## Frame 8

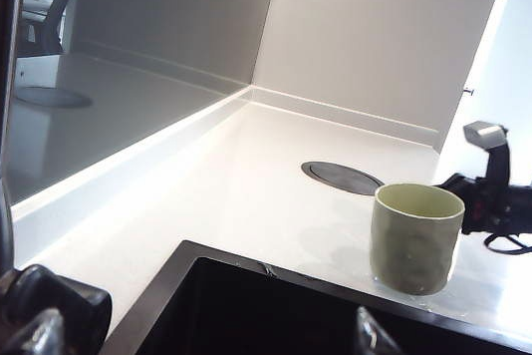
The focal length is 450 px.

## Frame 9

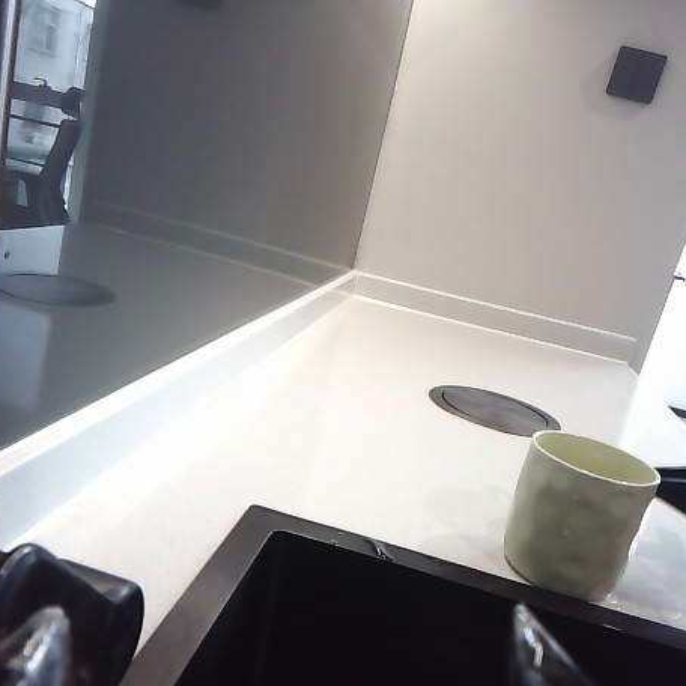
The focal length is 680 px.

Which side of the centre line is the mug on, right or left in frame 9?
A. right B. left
A.
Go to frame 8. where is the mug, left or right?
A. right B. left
A.
